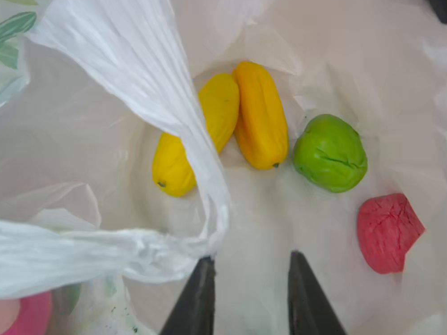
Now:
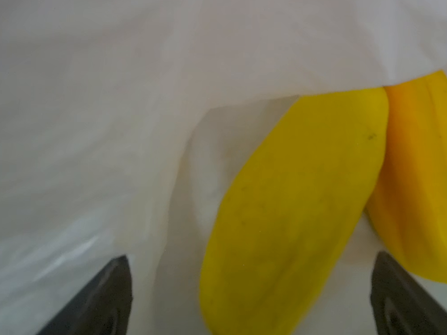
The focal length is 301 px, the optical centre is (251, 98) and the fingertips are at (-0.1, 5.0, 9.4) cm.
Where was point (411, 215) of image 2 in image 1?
[250, 135]
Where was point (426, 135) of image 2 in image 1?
[256, 102]
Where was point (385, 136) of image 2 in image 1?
[238, 103]
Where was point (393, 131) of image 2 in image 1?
[241, 101]
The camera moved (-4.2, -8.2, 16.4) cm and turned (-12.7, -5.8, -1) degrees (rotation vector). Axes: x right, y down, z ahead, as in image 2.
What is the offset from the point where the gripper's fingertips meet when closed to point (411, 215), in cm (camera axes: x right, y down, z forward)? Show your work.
In image 1: (250, 135)
Lens distortion: small
With the camera's turn undone = (250, 135) rotated by (12.7, 5.8, 1) degrees = (281, 68)
Parallax in y = 68 − 215 = -147 px
Pixels from centre = 68 − 98 = -30 px
Depth = (focal length × move down − pixels from centre × move ahead) / parallax = (301 × (-8.2) − (-30) × 16.4) / (-147) = (-2468.2 − (-492)) / (-147) = -1976.2 / (-147) = 13.4 cm
Right of the camera ≈ 7.1 cm
Down from the camera ≈ 4.9 cm
From the fingertips = (right, down, depth) − fingertips = (7.1, 4.9, 13.4) − (-0.1, 5.0, 9.4) = (7.2, -0.1, 4.0) cm
Would closing now pinch that exact spot? no
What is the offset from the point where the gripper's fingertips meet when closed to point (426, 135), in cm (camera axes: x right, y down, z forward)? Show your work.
In image 1: (256, 102)
Lens distortion: small
With the camera's turn undone = (256, 102) rotated by (12.7, 5.8, 1) degrees = (288, 34)
Parallax in x = 288 − 426 = -138 px
Pixels from centre = 288 − 251 = 37 px
Depth = (focal length × move right − pixels from centre × move ahead) / parallax = (301 × (-4.2) − 37 × 16.4) / (-138) = (-1264.2 − 606.8) / (-138) = -1871 / (-138) = 13.6 cm
Right of the camera = (x − centre x) × depth / focal length = (426 − 251) × 13.6 / 301 = 7.9 cm
Down from the camera = (y − centre y) × depth / focal length = (135 − 98) × 13.6 / 301 = 1.7 cm
From the fingertips = (right, down, depth) − fingertips = (7.9, 1.7, 13.6) − (-0.1, 5.0, 9.4) = (8.0, -3.3, 4.2) cm
Would closing now pinch that exact spot? no
